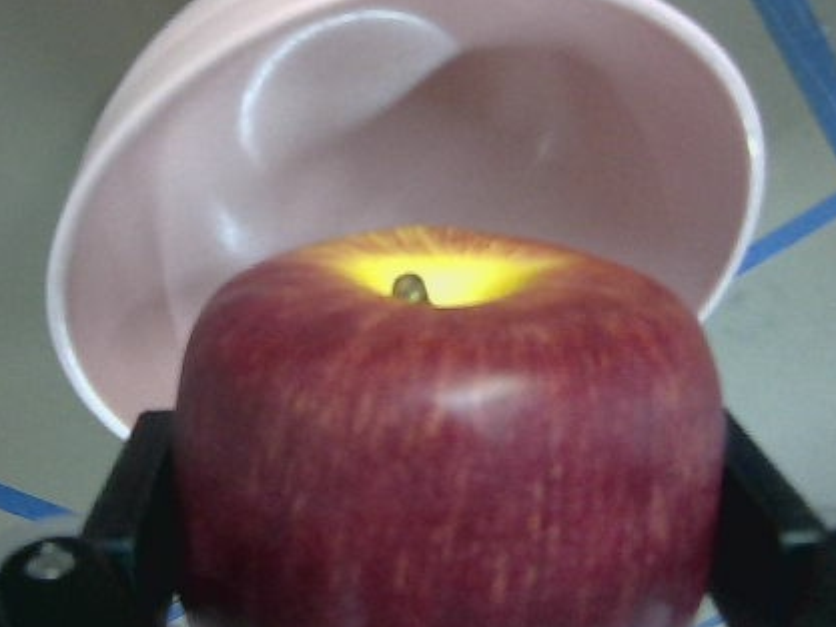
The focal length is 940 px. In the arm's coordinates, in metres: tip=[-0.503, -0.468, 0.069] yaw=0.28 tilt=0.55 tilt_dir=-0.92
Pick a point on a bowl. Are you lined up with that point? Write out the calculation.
Bowl: at (365, 97)
Where the gripper would land: (344, 180)
Gap right in the picture ≈ 0.005 m
Gap up in the picture ≈ 0.021 m
Picture right, in the arm's axes = (cos(yaw), sin(yaw)) = (cos(0.28), sin(0.28)) = (0.961, 0.276)
Picture up, in the arm's axes = (-sin(yaw), cos(yaw)) = (-0.276, 0.961)
Move = gap right · picture right + gap up · picture up = 0.005 · (0.961, 0.276) + 0.021 · (-0.276, 0.961) = (-0.001, 0.022) m
Goal = tip + move = (-0.503, -0.468) + (-0.001, 0.022) = (-0.504, -0.446) m
Distance to move = √((-0.001)² + 0.022²) = 0.022 m
Lined up (within 0.02 m)? 0.022 ≥ 0.02, so no
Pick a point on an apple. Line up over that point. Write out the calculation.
Apple: at (448, 459)
Where the gripper would land: (344, 180)
Gap right in the picture ≈ -0.007 m (measured parallel to the ground, though from here the point appears right of the landing spot)
Gap up in the picture ≈ 0.041 m (measured parallel to the ground, though from here the point appears below the landing spot)
Picture right, in the arm's axes = (cos(yaw), sin(yaw)) = (cos(0.28), sin(0.28)) = (0.961, 0.276)
Picture up, in the arm's axes = (-sin(yaw), cos(yaw)) = (-0.276, 0.961)
Move = gap right · picture right + gap up · picture up = -0.007 · (0.961, 0.276) + 0.041 · (-0.276, 0.961) = (-0.018, 0.037) m
Goal = tip + move = (-0.503, -0.468) + (-0.018, 0.037) = (-0.521, -0.431) m
Distance to move = √((-0.018)² + 0.037²) = 0.041 m
Lined up already (within 0.02 m)? 0.041 ≥ 0.02, so no
